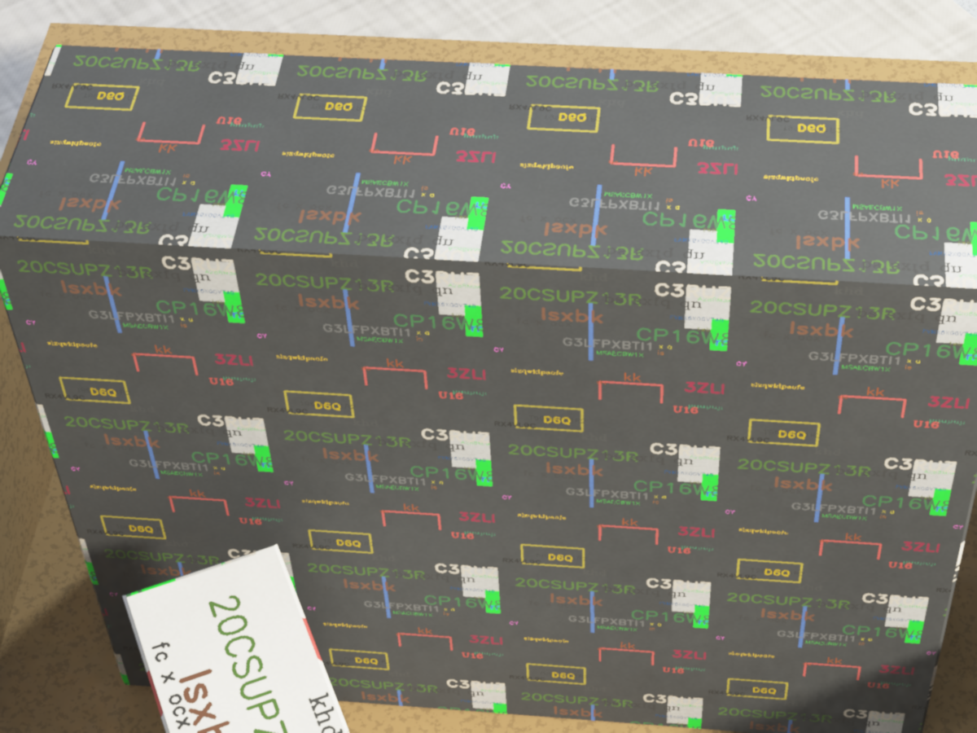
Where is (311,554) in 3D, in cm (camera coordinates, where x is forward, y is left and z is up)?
(49.7, 4.2, -4.5)

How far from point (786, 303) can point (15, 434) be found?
0.243 metres

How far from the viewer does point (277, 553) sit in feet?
1.527

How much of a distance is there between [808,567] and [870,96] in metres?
0.110

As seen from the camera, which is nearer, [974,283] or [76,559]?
[974,283]

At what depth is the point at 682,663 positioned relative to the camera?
51.4 centimetres

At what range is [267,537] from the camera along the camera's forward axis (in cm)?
49.4

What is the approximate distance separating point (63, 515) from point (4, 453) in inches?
1.54

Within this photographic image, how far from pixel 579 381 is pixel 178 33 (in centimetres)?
22.7

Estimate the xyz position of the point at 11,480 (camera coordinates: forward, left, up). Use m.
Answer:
(0.564, 0.129, -0.031)

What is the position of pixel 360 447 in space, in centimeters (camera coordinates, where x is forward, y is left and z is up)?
(46.4, 2.9, -1.8)

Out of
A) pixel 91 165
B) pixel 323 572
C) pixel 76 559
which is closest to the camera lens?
pixel 91 165

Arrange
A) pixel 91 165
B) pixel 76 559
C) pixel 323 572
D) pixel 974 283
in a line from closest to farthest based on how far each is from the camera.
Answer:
pixel 974 283
pixel 91 165
pixel 323 572
pixel 76 559

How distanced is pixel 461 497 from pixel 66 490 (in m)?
0.094

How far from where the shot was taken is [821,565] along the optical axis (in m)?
0.477

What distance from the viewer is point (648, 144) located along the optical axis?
435 millimetres

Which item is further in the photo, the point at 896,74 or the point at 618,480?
the point at 896,74

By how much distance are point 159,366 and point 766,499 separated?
0.448ft

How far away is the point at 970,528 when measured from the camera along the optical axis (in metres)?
0.574

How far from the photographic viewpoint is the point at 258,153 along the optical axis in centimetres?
43.8

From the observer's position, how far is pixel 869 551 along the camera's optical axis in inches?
18.55

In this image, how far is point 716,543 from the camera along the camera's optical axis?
0.476 meters
